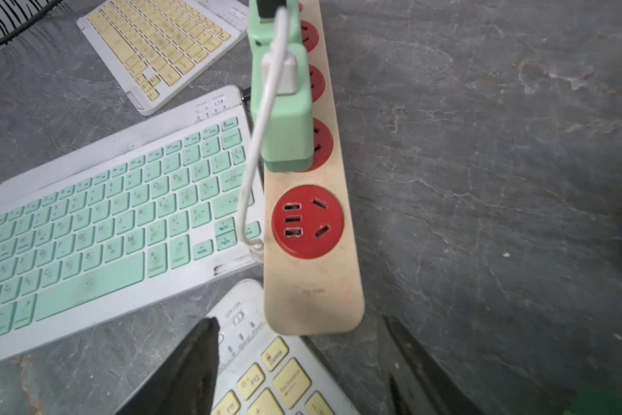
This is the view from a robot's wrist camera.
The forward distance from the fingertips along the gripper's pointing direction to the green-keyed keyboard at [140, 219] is 10 centimeters.
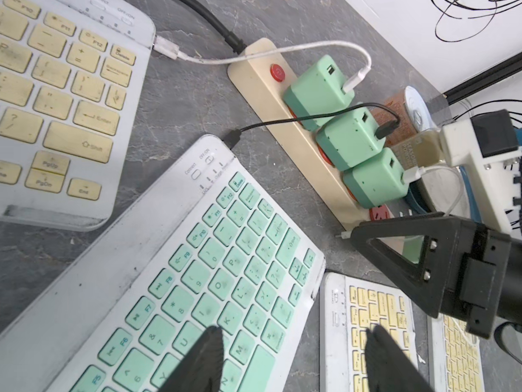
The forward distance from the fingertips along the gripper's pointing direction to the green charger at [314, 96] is 16 centimeters.
